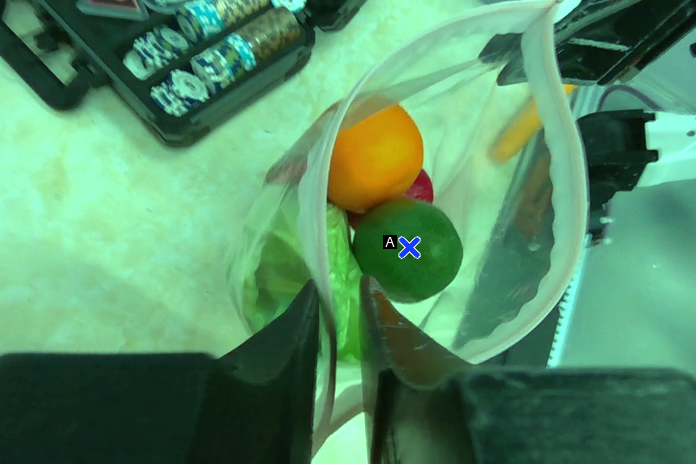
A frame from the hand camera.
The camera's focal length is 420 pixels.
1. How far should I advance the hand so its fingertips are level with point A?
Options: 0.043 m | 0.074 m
0.043 m
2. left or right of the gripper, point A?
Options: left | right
right
